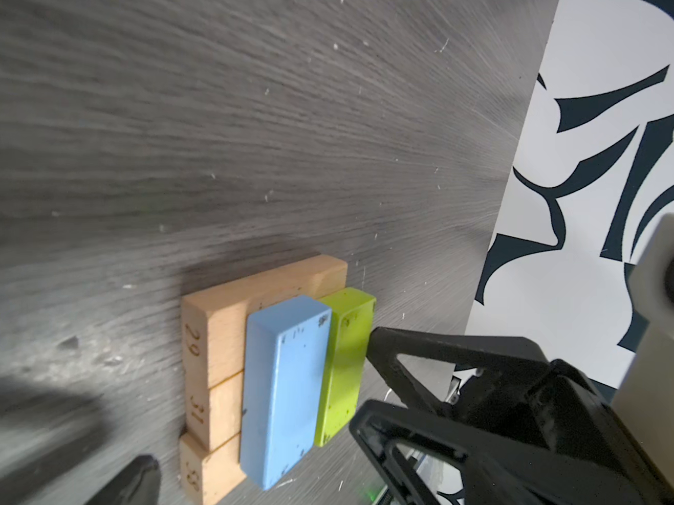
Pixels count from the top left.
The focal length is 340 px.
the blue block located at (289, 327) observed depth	4.2 inches
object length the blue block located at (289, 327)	2.5 inches
